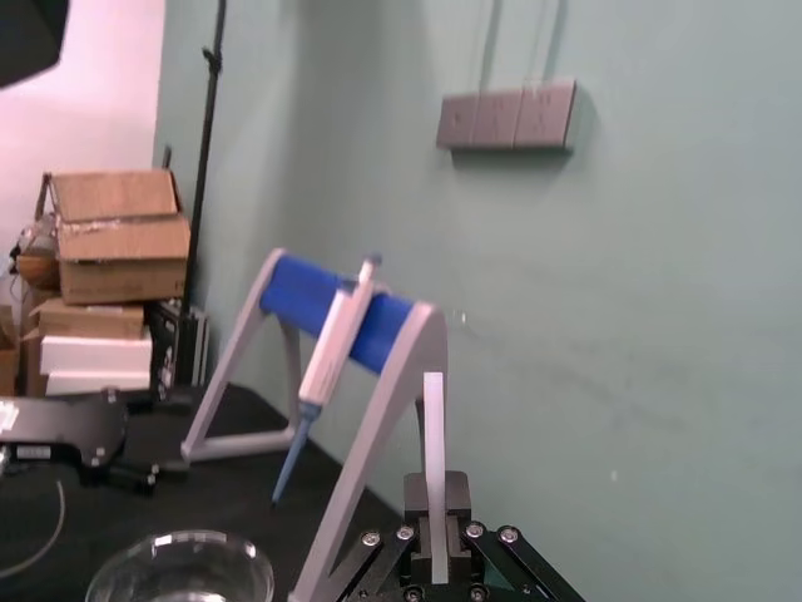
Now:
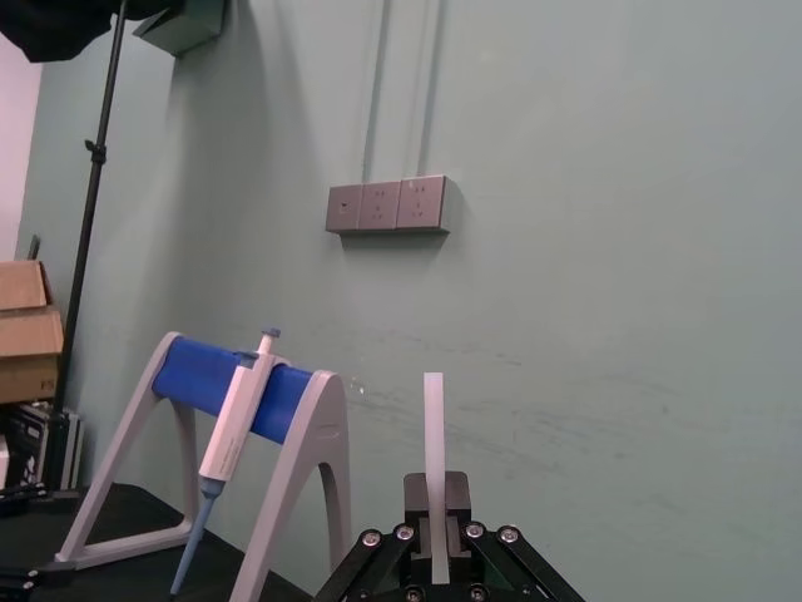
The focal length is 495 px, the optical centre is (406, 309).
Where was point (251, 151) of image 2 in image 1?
[362, 56]
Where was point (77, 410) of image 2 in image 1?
[204, 310]
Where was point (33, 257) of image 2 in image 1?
[166, 166]
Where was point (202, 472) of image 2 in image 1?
[301, 393]
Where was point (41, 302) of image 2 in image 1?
[173, 210]
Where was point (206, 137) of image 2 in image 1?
[318, 42]
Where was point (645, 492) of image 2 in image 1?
[781, 465]
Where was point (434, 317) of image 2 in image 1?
[548, 247]
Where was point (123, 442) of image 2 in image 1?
[234, 352]
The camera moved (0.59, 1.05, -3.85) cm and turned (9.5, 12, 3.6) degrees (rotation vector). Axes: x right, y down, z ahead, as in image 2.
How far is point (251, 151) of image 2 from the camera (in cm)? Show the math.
Match in image 1: (362, 56)
Lens distortion: small
With the camera's turn undone = (362, 56) rotated by (-9.5, -12, -3.6) degrees = (247, 150)
Parallax in x = 247 - 251 = -4 px, too small to triangulate
Estimated depth: about 120.1 cm
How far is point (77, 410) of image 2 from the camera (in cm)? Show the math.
Match in image 1: (204, 310)
Lens distortion: small
With the camera's turn undone = (204, 310) rotated by (-9.5, -12, -3.6) degrees = (68, 416)
Parallax in x = 68 - 77 = -9 px, too small to triangulate
Estimated depth: about 165.2 cm
